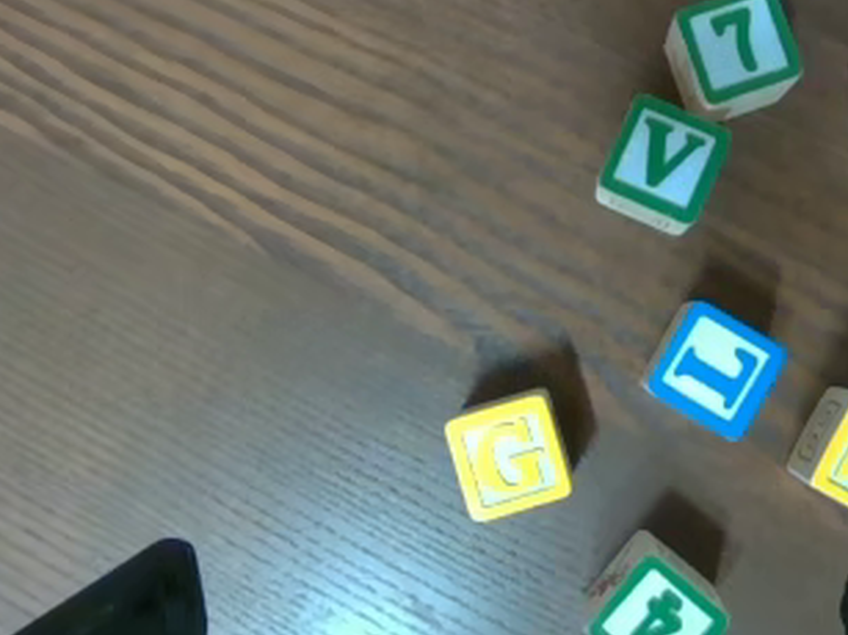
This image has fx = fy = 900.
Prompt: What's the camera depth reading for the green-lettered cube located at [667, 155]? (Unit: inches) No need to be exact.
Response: 10

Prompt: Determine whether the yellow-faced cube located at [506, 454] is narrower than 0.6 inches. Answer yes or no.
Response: No

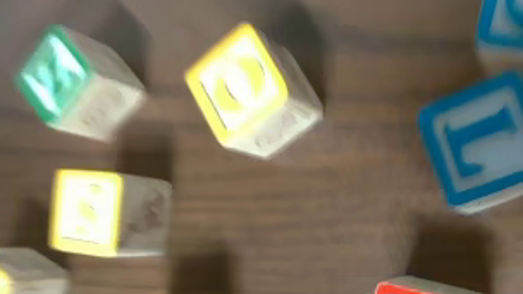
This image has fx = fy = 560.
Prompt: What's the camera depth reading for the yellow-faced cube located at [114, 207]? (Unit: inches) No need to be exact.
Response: 8

